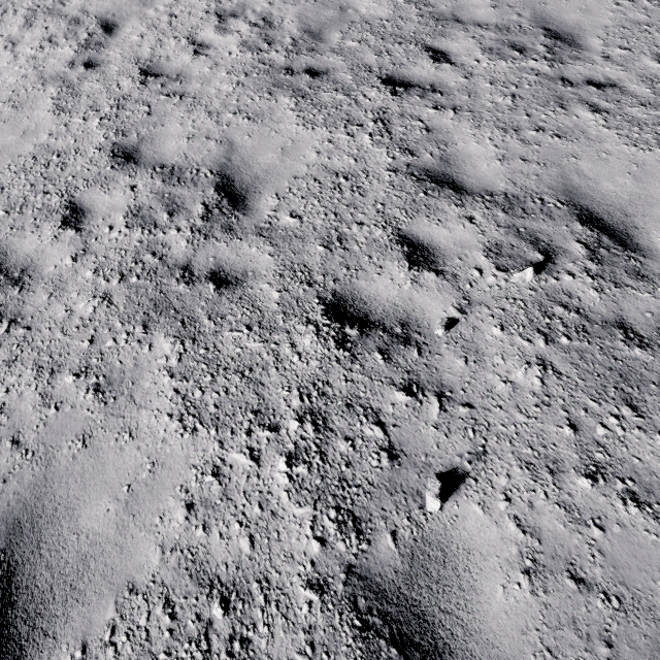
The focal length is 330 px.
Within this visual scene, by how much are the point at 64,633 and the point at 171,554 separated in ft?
2.33

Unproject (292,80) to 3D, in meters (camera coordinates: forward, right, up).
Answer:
(5.18, -0.59, 3.91)

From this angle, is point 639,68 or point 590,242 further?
point 639,68

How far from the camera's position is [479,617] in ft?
6.32

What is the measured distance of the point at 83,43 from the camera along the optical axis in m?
6.27

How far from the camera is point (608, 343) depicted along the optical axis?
108 inches

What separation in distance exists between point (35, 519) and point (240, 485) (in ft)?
4.87

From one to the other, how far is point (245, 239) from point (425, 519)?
308 centimetres

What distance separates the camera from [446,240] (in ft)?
11.3

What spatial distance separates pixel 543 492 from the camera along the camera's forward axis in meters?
2.23

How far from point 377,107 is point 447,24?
2679 millimetres

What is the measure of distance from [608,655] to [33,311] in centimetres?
515

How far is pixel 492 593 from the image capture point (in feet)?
6.48

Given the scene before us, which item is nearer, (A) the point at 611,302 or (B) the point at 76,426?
(B) the point at 76,426

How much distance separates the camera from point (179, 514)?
2.31 metres

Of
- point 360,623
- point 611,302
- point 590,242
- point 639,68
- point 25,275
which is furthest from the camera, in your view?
point 639,68

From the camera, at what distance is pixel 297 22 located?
19.8 feet

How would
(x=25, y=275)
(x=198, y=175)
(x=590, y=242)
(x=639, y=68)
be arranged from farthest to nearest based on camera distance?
(x=639, y=68) → (x=198, y=175) → (x=25, y=275) → (x=590, y=242)

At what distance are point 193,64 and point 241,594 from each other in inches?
290

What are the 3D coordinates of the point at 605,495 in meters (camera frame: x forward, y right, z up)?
(2.20, 1.84, -1.10)

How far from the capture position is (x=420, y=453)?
94.4 inches

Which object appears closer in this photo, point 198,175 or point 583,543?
point 583,543

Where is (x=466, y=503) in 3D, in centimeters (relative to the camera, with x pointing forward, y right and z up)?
(222, 92, -117)
